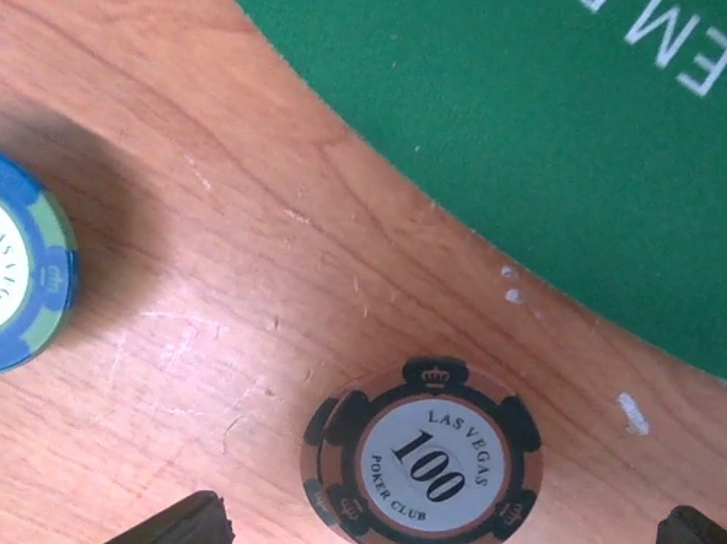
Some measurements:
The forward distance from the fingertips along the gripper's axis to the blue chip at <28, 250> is 1.9 centimetres.
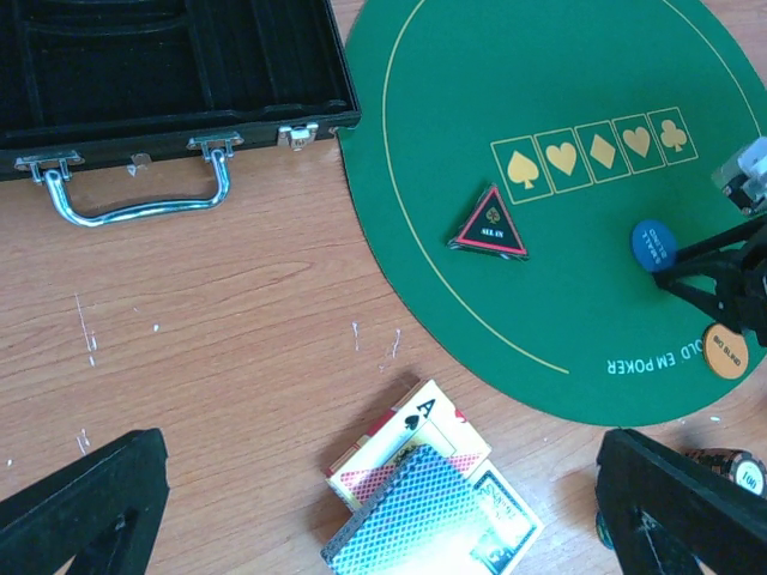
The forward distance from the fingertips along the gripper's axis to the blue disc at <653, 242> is 32.5 centimetres.
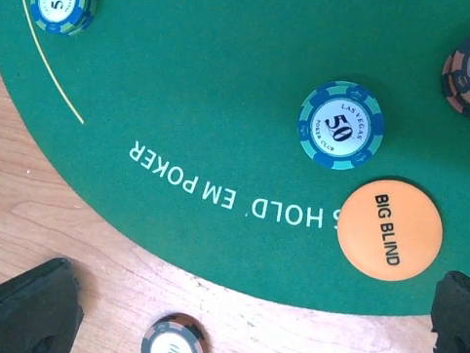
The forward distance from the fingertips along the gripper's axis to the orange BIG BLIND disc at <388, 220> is 8.2 centimetres.
